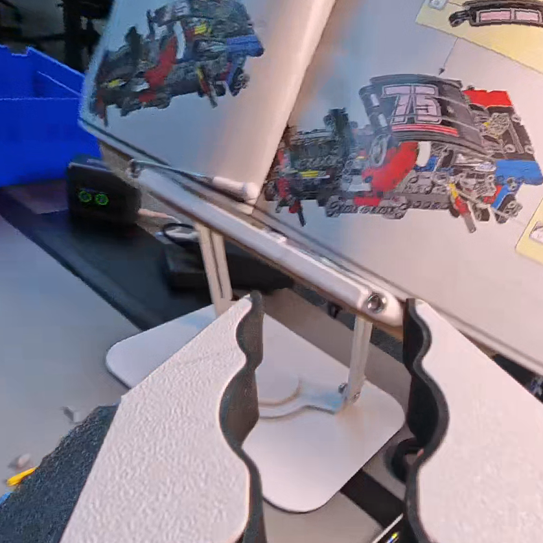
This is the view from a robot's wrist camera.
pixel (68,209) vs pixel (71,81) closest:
pixel (68,209)
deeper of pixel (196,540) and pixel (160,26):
pixel (160,26)
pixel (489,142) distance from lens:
10in
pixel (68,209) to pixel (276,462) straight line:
17in
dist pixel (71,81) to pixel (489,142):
27in
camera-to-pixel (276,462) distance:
15in
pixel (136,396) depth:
4in
